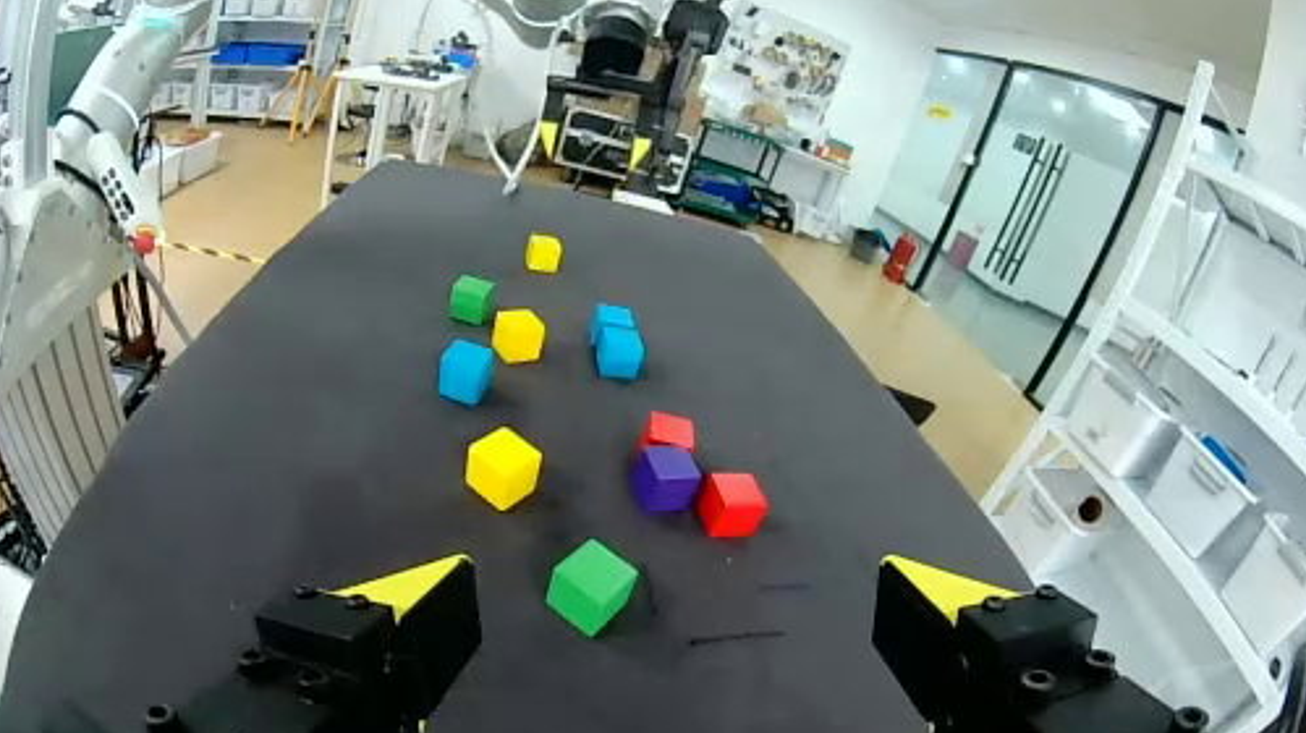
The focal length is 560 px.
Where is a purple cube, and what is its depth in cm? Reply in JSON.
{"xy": [666, 477], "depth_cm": 32.5}
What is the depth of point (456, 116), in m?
3.523
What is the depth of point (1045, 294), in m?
3.244
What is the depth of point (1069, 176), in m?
3.050
